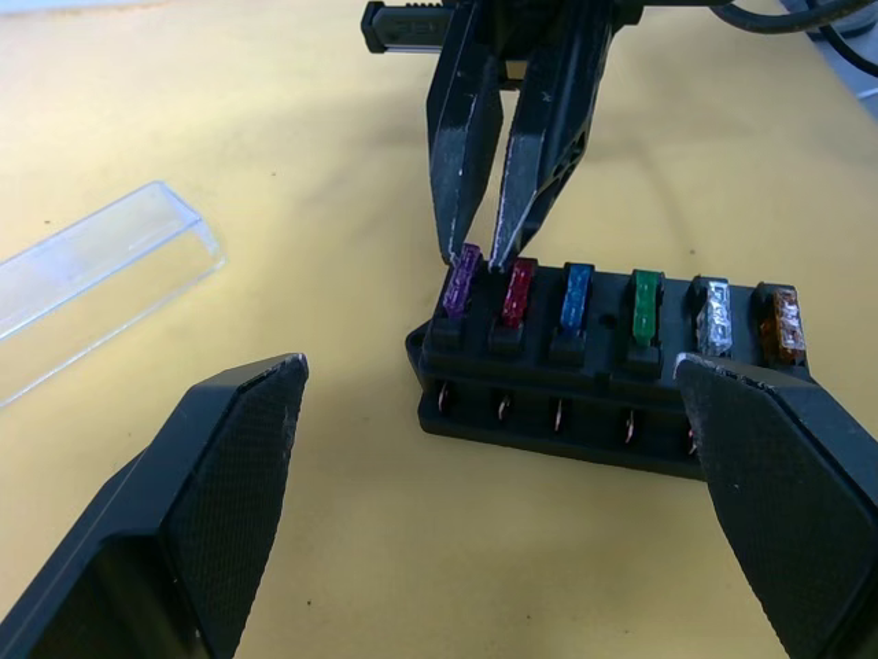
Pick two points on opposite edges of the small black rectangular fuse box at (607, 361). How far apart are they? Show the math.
True span ≈ 5.1 cm
Endpoints: (596, 462), (617, 273)
Span in the image = sqrt((617 - 596)^2 + (462 - 273)^2) = 190 px
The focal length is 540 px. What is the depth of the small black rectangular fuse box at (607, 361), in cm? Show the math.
Distance = focal length * true span / span in the image = 540 * 5.1 / 190 = 14.5 cm
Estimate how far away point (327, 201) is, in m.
0.218
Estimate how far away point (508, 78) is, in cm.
14.9
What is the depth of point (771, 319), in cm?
13.0
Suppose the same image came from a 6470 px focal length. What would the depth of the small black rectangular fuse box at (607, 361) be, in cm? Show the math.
Distance = focal length * true span / span in the image = 6470 * 5.1 / 190 = 173.7 cm
